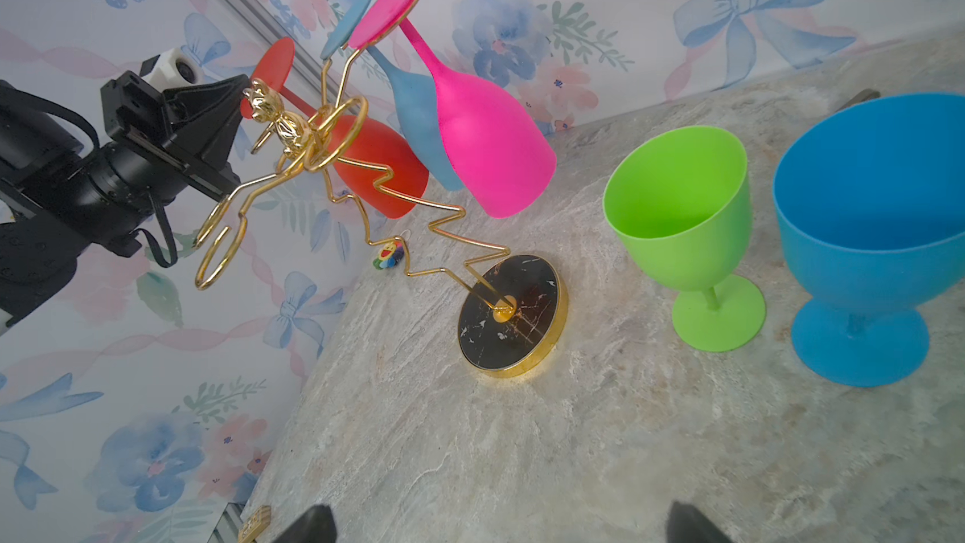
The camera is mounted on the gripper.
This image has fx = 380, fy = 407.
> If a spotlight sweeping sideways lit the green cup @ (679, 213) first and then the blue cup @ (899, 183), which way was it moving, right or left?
right
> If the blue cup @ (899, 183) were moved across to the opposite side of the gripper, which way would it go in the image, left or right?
left
